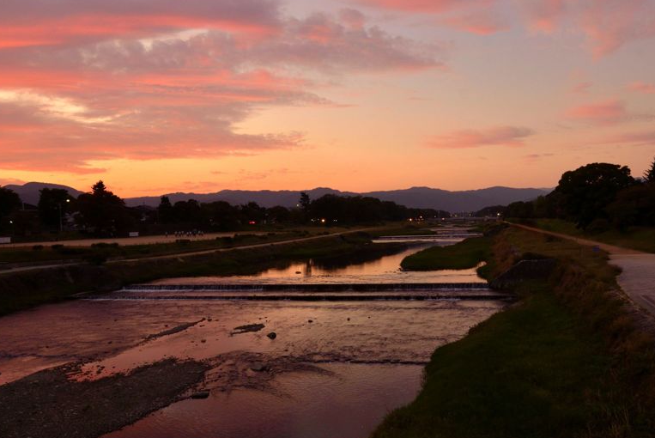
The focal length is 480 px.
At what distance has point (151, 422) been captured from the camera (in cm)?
1795

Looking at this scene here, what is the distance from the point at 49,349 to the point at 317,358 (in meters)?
15.7

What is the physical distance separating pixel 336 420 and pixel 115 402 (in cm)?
915

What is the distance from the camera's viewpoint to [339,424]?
16433 mm

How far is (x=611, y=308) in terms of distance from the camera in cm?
1965

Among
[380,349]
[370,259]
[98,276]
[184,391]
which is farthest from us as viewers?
[370,259]

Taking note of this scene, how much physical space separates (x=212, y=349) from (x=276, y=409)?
971cm

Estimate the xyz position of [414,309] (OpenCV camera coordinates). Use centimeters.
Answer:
(628, 651, 3391)

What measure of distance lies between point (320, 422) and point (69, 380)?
12.8m

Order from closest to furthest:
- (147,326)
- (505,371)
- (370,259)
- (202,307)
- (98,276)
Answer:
(505,371), (147,326), (202,307), (98,276), (370,259)

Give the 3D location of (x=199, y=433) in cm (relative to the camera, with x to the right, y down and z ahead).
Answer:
(-423, 721, 1672)

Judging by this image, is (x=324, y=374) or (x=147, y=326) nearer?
(x=324, y=374)

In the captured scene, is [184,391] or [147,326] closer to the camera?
[184,391]

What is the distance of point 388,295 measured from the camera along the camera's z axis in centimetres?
3861

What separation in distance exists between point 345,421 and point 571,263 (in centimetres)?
2606

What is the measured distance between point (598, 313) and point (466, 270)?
35.6 m

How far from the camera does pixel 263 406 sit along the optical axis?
18.5 metres

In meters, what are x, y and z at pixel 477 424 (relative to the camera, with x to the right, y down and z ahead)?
(4.24, 5.78, 13.19)

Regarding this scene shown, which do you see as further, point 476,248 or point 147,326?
point 476,248

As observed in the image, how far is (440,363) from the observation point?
20.6m

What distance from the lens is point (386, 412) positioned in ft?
55.4

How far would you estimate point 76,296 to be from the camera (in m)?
46.5

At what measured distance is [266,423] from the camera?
55.6 feet
